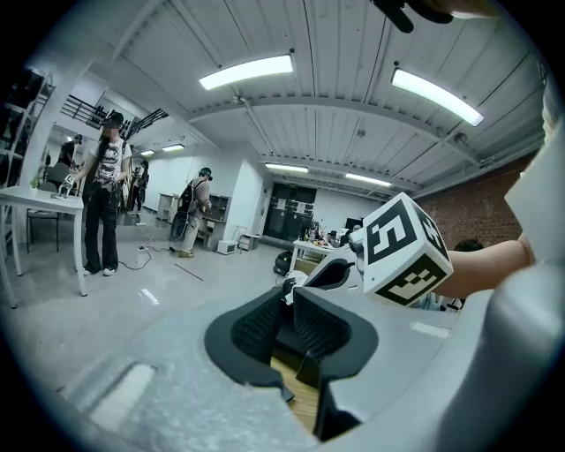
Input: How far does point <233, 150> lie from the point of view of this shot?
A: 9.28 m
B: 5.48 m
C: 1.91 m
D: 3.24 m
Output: D
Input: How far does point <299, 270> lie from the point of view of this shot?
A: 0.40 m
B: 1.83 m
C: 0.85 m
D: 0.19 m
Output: B
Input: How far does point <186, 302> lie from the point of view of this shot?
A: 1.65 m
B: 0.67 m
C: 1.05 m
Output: C
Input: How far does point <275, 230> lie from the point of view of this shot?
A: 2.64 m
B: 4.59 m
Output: B
